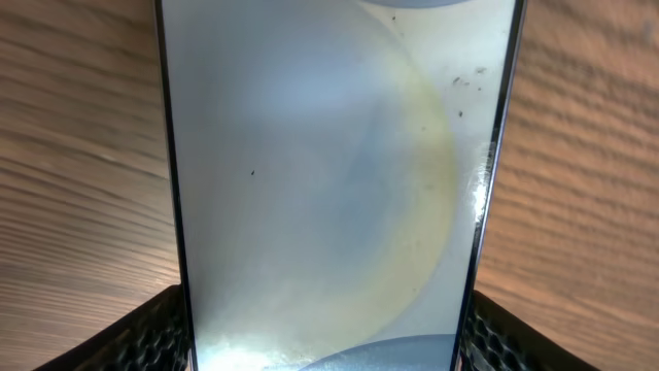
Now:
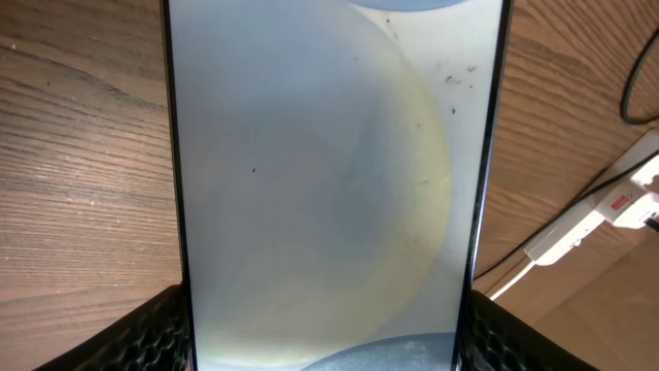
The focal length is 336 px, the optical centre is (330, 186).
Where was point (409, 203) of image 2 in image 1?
moved
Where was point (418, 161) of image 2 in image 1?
moved
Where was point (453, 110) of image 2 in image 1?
moved
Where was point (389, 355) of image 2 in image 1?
moved
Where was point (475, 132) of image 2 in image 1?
moved
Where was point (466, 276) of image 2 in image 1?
on the gripper
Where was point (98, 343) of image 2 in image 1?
on the gripper
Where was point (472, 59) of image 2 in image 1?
moved
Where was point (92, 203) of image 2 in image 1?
hidden
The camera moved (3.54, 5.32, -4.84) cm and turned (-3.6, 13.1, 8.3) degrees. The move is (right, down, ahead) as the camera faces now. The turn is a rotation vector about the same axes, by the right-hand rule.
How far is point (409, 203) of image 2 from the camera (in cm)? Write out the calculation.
Same point in image 1: it moved, so can't triangulate
Depth by eye ≈ 8.2 cm
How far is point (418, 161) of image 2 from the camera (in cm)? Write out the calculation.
Same point in image 1: it moved, so can't triangulate
Depth by eye ≈ 8.0 cm
